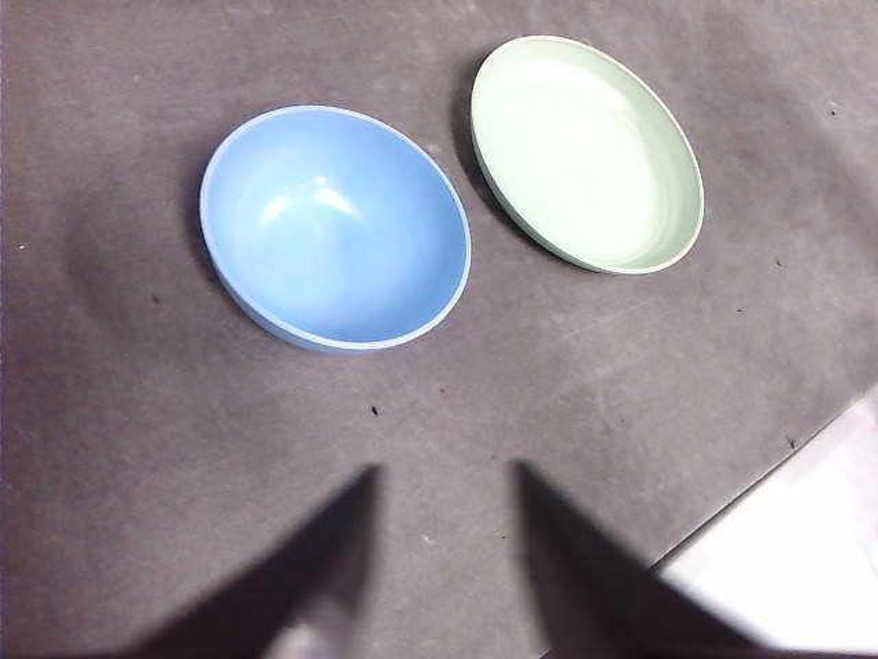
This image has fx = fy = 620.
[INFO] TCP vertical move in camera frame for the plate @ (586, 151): up
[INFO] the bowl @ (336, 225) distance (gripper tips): 26 cm
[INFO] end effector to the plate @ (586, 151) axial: 40 cm
